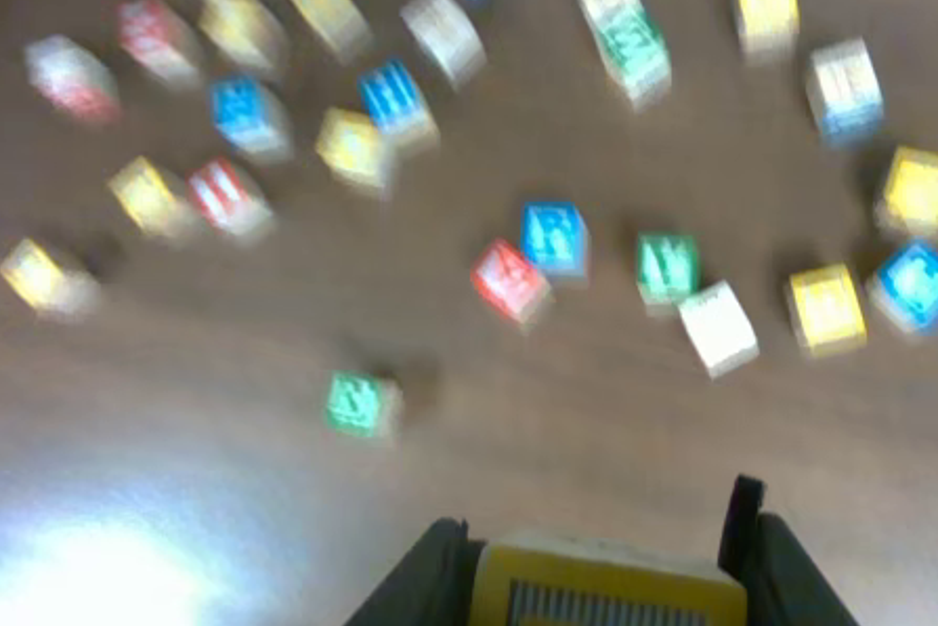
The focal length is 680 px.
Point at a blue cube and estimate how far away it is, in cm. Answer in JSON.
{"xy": [918, 282], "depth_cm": 35.2}
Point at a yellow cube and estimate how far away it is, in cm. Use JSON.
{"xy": [918, 204], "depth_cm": 35.7}
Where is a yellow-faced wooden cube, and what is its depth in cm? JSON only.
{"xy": [353, 150], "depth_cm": 42.2}
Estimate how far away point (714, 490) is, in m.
0.383
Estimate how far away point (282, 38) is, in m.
0.481
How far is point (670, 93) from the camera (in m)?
0.426
